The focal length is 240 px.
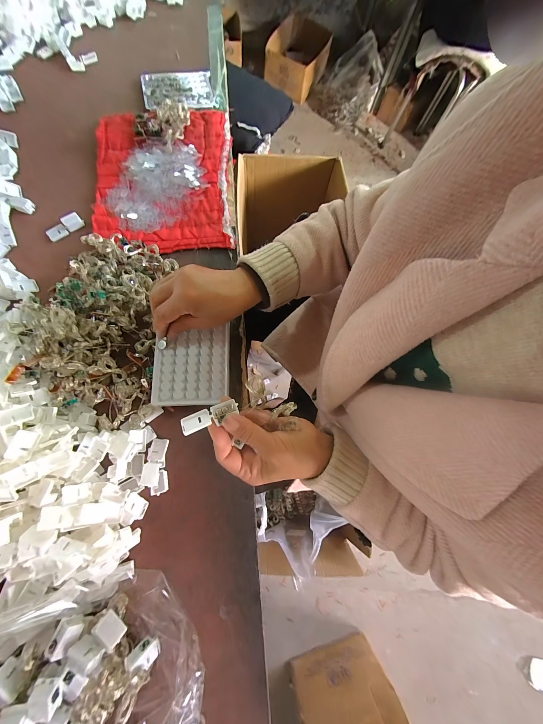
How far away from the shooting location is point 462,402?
17.5 cm

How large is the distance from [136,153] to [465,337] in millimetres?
564

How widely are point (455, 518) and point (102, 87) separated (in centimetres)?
90.9

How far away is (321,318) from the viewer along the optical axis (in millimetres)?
431

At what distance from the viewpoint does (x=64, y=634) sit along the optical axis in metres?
0.229

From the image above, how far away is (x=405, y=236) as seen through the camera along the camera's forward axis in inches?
7.97

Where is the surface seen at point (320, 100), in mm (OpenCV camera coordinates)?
(308, -1652, 1548)

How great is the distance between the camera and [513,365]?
15.5 cm

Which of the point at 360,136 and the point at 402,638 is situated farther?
the point at 360,136

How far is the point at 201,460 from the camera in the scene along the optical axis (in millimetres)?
332

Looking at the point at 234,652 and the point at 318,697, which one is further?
the point at 318,697

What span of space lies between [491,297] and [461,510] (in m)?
0.154

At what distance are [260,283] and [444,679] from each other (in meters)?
1.481

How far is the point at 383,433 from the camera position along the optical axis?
0.235m

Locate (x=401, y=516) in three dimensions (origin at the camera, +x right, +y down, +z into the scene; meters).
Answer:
(0.142, 0.169, 0.268)

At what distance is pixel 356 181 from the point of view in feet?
4.749

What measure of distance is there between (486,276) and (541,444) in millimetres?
101

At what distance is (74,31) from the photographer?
0.516m

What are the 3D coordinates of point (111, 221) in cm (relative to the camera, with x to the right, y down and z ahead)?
(-25.6, -22.4, 39.0)

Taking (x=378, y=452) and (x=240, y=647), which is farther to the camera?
(x=240, y=647)

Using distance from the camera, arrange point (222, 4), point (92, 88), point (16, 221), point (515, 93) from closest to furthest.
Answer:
point (515, 93) → point (16, 221) → point (92, 88) → point (222, 4)

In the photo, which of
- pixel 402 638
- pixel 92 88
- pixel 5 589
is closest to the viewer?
pixel 5 589

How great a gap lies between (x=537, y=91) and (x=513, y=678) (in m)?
1.713
